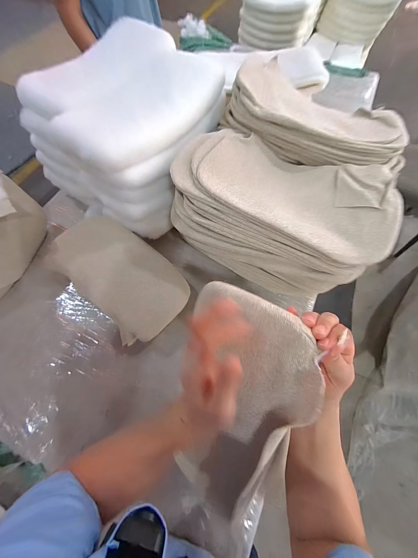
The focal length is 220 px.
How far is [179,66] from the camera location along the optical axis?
61.6 centimetres

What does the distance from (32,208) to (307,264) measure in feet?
2.722

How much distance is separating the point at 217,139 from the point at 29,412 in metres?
0.828

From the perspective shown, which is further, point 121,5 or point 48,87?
point 121,5

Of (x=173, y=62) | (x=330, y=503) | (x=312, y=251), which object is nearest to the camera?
(x=330, y=503)

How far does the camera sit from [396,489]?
1.033 m

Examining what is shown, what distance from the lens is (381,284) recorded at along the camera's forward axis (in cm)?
159.9

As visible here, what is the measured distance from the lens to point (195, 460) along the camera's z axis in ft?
1.420

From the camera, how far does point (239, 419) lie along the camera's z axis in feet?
1.132

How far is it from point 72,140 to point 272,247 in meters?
0.485

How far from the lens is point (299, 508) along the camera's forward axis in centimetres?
32.3

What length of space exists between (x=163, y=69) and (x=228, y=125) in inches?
9.26

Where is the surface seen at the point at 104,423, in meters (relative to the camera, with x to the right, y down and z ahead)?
(-0.248, 0.343, 0.524)

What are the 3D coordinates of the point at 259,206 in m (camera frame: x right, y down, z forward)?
(0.113, -0.161, 0.495)

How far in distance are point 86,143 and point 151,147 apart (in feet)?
0.455

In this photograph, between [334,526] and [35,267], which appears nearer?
[334,526]

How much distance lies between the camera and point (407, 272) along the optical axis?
4.899 ft

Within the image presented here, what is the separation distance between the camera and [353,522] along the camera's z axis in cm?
30.1

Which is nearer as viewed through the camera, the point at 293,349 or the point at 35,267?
the point at 293,349

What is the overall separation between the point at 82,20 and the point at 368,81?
4.534 ft

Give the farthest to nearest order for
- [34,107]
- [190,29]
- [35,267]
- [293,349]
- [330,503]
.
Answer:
[190,29] → [35,267] → [34,107] → [330,503] → [293,349]

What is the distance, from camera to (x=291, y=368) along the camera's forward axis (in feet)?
0.915

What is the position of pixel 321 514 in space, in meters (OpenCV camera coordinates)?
(0.155, 0.325, 0.305)
